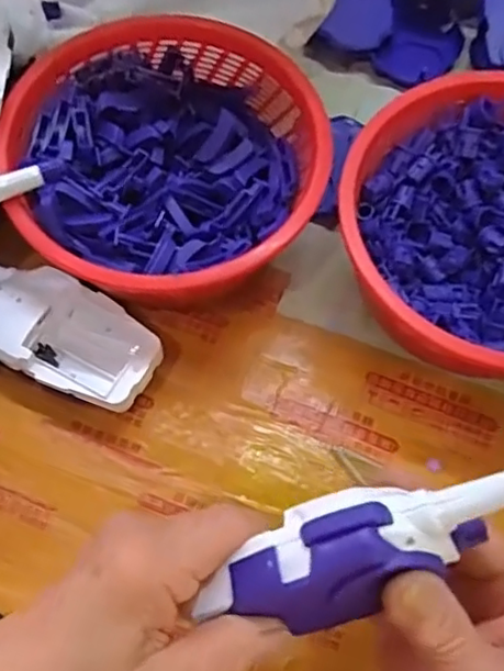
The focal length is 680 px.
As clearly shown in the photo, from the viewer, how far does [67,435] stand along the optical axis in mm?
390

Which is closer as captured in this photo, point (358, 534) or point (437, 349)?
point (358, 534)

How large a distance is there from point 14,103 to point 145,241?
0.361ft

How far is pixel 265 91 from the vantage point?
435 mm

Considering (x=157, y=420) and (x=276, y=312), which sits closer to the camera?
(x=157, y=420)

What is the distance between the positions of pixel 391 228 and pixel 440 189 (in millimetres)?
38

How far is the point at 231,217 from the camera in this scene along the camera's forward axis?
40.3 centimetres

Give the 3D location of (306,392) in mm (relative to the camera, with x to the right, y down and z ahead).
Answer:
(32, 35, 412)

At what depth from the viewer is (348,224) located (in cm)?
37.6

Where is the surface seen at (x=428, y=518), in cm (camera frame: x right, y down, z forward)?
(6.2, 6.6, 24.2)

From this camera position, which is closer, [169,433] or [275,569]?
[275,569]

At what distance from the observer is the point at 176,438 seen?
0.392m

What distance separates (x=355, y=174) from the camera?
0.388 meters

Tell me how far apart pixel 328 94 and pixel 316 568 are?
376mm

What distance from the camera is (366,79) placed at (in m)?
0.524

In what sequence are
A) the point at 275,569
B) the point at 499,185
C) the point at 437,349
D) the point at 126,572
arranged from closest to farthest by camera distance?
the point at 126,572 → the point at 275,569 → the point at 437,349 → the point at 499,185

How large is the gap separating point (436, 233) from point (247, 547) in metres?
0.242

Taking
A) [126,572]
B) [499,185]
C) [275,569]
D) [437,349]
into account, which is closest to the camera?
[126,572]

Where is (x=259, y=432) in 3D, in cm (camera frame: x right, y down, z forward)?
(0.4, 5.7, 39.6)

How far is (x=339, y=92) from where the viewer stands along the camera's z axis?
0.515 meters

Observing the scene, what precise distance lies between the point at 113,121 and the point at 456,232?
0.695ft

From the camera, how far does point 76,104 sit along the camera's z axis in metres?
0.409

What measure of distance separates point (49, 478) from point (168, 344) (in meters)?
0.108
